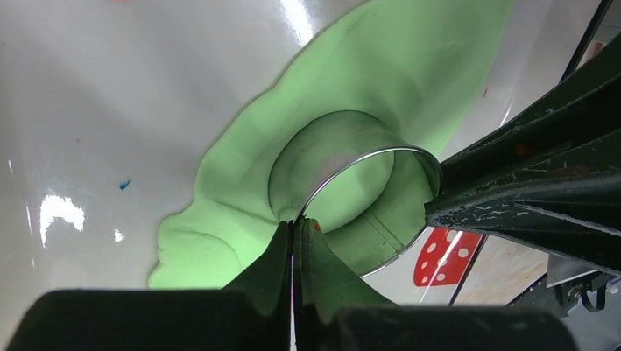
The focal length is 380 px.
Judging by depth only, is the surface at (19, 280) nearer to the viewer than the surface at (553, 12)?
Yep
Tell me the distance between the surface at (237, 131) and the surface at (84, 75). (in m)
0.054
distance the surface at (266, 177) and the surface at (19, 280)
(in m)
0.101
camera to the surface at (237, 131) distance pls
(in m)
0.145
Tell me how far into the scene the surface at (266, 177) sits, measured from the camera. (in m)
0.162
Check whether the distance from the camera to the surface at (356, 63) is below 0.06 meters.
Nope
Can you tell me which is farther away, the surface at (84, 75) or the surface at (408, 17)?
surface at (408, 17)
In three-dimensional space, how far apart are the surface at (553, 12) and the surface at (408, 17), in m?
0.092
